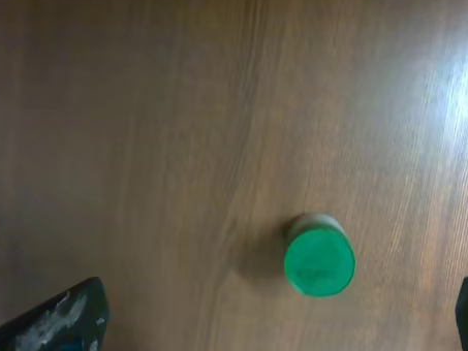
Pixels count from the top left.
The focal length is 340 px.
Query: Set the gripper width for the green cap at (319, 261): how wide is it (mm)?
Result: 64 mm
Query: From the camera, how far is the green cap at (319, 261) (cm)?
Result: 31 cm
